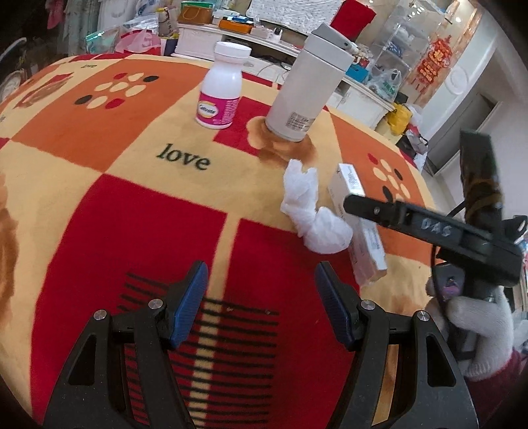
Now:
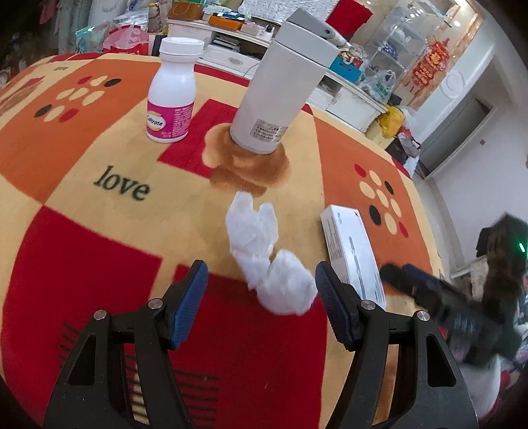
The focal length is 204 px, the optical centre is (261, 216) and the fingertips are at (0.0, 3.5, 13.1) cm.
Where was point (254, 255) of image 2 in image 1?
[305, 206]
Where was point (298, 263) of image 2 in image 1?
[336, 216]
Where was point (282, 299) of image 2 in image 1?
[327, 241]
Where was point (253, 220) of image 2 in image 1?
[304, 179]
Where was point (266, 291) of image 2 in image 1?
[314, 234]
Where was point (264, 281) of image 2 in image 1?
[312, 227]
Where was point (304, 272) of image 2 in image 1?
[342, 221]
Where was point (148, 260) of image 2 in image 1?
[214, 214]
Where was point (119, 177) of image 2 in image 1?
[180, 152]
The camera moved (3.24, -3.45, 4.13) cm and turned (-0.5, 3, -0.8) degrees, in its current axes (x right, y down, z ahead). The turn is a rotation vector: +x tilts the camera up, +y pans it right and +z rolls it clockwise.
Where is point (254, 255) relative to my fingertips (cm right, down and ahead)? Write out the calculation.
In image 1: (305, 206)
Lens distortion: small
Without the rotation = (305, 206) rotated by (0.5, -3, 0.8) degrees = (294, 205)
Parallax in y = 205 - 255 = -50 px
Pixels from centre = 205 - 216 = -11 px
Depth = (focal length * move down - pixels from centre * move ahead) / parallax = (204 * (-3.45) - (-11) * 4.13) / (-50) = (-703.8 - (-45.43)) / (-50) = -658.37 / (-50) = 13.2 cm
Right of the camera = (x - centre x) * depth / focal length = (254 - 261) * 13.2 / 204 = -0.5 cm
Down from the camera = (y - centre y) * depth / focal length = (255 - 216) * 13.2 / 204 = 2.5 cm
From the fingertips = (right, down, depth) - fingertips = (-0.5, 2.5, 13.2) - (0.0, 3.5, 13.1) = (-0.5, -1.0, 0.1) cm
Between the fingers? yes
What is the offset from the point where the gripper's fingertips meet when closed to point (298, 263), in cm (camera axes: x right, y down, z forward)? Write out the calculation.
In image 1: (336, 216)
Lens distortion: small
Without the rotation = (336, 216) rotated by (0.5, -3, 0.8) degrees = (324, 215)
Parallax in y = 215 - 263 = -48 px
Pixels from centre = 215 - 216 = -1 px
Depth = (focal length * move down - pixels from centre * move ahead) / parallax = (204 * (-3.45) - (-1) * 4.13) / (-48) = (-703.8 - (-4.13)) / (-48) = -699.67 / (-48) = 14.6 cm
Right of the camera: about 2.8 cm
Down from the camera: about 3.5 cm
From the fingertips = (right, down, depth) - fingertips = (2.8, 3.5, 14.6) - (0.0, 3.5, 13.1) = (2.8, 0.0, 1.5) cm
Between the fingers? maybe
